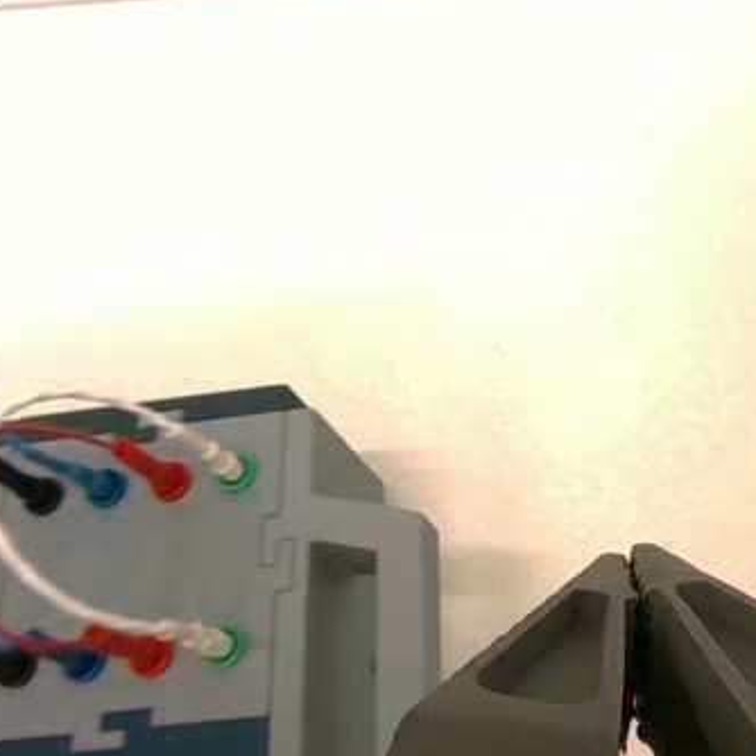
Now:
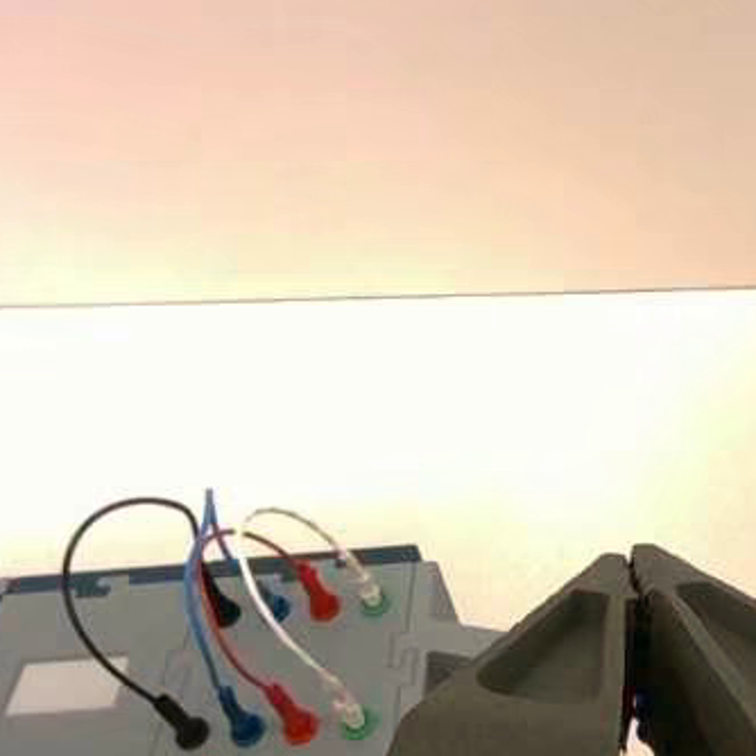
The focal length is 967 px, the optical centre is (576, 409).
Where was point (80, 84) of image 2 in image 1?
out of view
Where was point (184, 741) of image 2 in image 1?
[6, 679]
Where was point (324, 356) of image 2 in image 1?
[177, 78]
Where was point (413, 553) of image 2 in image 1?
[284, 395]
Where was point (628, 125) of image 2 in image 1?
out of view
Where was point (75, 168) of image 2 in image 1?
out of view
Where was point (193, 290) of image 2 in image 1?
out of view
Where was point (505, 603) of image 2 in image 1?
[428, 415]
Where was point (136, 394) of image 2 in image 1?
out of view
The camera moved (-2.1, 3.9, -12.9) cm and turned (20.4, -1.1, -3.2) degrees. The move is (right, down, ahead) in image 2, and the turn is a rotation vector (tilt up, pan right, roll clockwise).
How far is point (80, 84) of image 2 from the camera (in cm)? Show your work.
Same point in image 1: out of view, so can't triangulate
Depth by eye ≈ 61.2 cm
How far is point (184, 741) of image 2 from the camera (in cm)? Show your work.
Same point in image 1: (6, 679)
Lens distortion: small
Without the rotation = (6, 679) rotated by (-20.4, 1.1, 3.2) degrees = (-96, 1063)
Shift in y = 1063 - 741 = 322 px
Pixels from centre = 1063 - 409 = 654 px
Depth = (focal length × move down - pixels from centre × move ahead) / shift = (967 × 3.9 - 654 × (-12.9)) / 322 = (3771.3 - (-8436.6)) / 322 = 12207.9 / 322 = 37.9 cm
